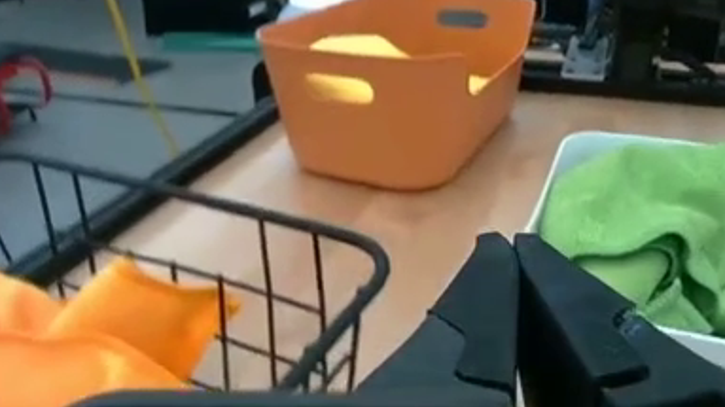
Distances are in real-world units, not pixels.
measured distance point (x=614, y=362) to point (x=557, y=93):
71.2 centimeters
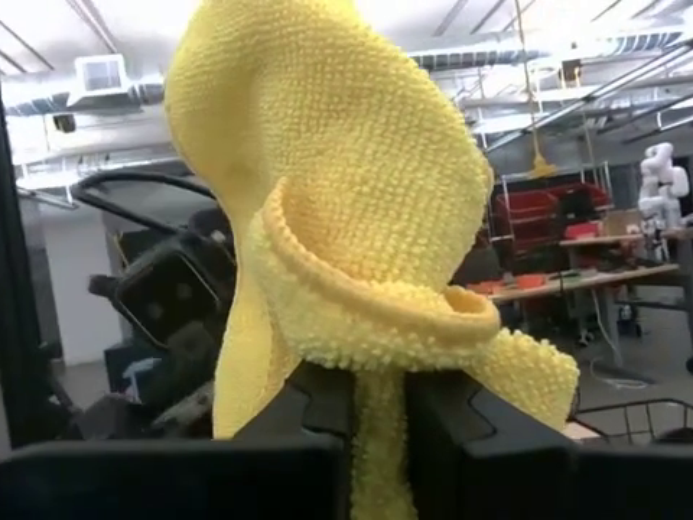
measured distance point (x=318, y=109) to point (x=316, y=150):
0.9 centimeters
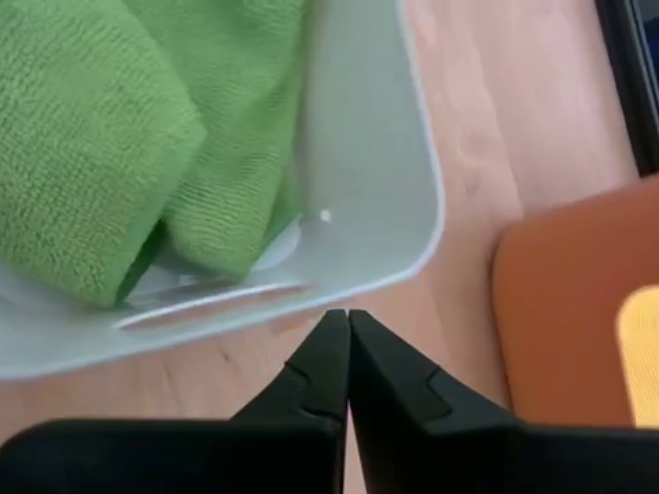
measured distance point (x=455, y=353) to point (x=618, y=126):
25.8 centimeters
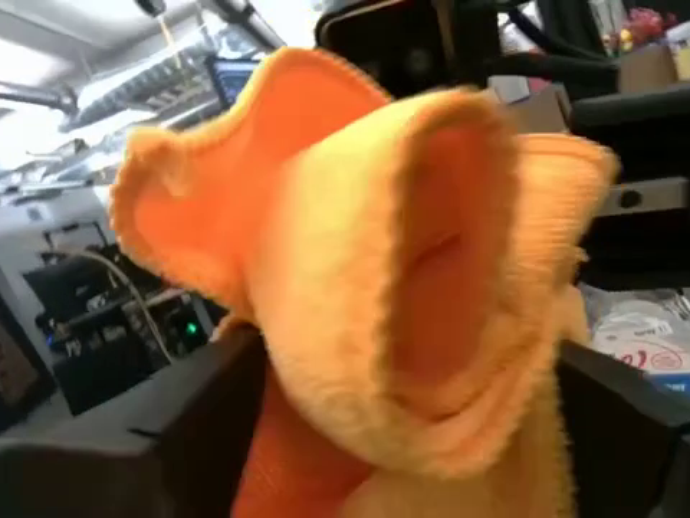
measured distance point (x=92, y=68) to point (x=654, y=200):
552.7 centimeters
